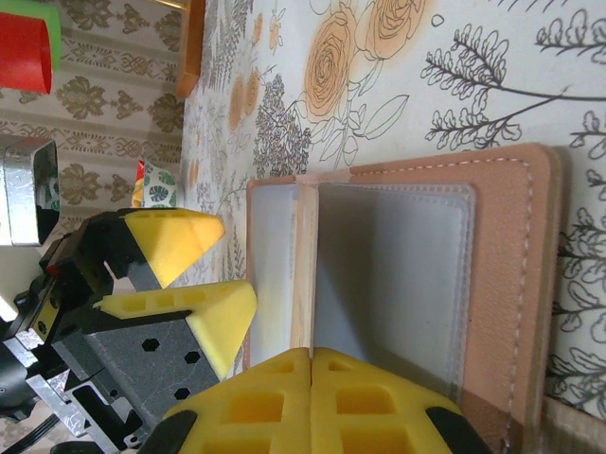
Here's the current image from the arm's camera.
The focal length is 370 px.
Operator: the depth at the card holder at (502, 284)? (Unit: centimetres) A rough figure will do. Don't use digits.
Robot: Seven centimetres
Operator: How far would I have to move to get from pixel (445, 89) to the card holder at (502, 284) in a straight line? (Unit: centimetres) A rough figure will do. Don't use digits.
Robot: Five centimetres
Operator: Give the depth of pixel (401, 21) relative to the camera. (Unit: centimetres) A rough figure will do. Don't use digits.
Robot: Ten centimetres
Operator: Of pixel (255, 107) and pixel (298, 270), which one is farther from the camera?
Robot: Pixel (255, 107)
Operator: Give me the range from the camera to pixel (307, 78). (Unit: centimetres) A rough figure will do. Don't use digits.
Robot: Sixteen centimetres
